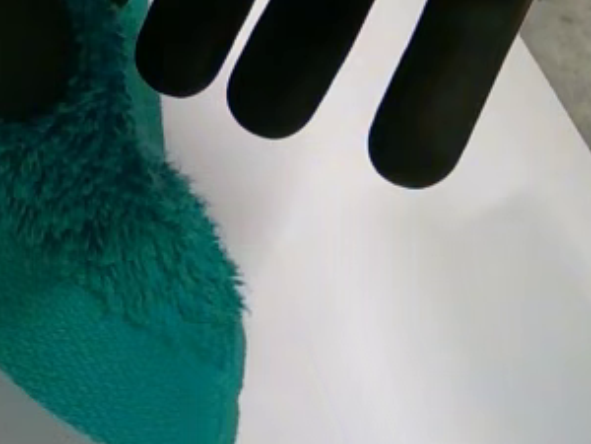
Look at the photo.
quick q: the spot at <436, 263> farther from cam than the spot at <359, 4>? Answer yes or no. Yes
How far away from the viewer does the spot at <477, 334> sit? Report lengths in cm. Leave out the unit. 30.4
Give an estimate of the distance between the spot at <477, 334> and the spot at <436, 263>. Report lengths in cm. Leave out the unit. 2.9
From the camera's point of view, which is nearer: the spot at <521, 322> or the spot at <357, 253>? spot at <357, 253>
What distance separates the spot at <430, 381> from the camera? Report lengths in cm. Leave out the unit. 25.9
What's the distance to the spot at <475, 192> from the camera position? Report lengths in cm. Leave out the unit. 37.5
